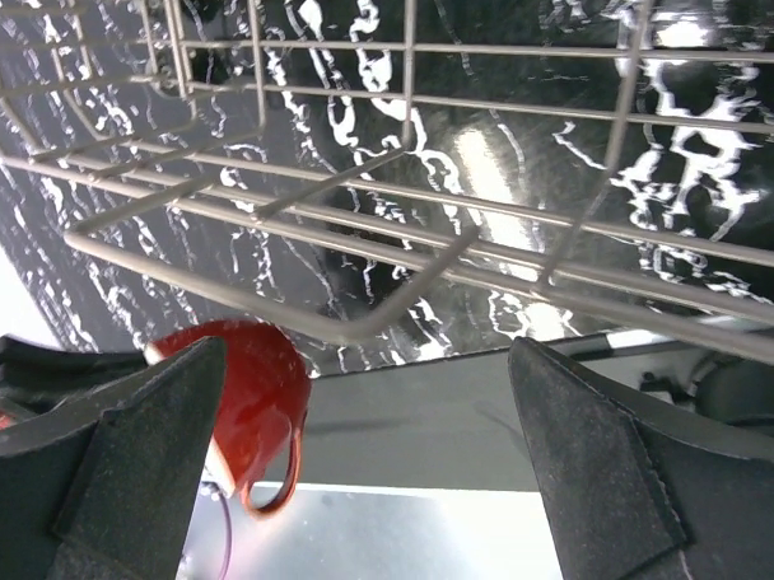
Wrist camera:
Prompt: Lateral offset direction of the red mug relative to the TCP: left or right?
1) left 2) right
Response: 1

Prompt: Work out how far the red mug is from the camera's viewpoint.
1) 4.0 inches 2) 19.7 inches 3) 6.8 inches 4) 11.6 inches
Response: 4

